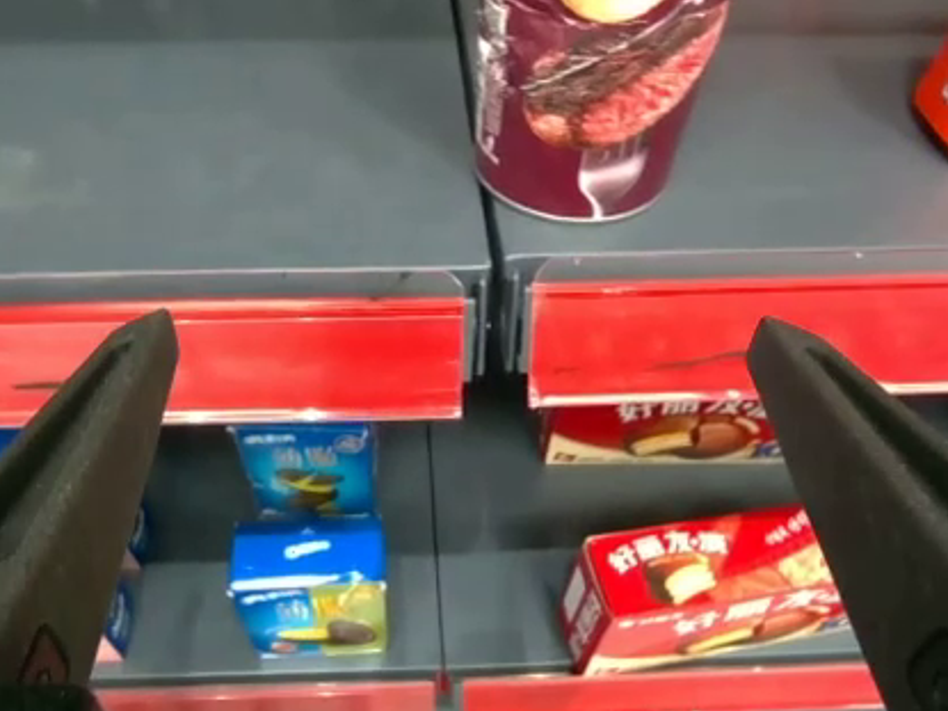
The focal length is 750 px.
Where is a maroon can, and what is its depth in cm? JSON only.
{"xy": [604, 19], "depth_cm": 18.2}
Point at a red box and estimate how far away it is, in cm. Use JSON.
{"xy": [695, 588], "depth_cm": 45.0}
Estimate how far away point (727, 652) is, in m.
0.517
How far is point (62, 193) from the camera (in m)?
0.246
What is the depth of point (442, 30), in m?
0.307
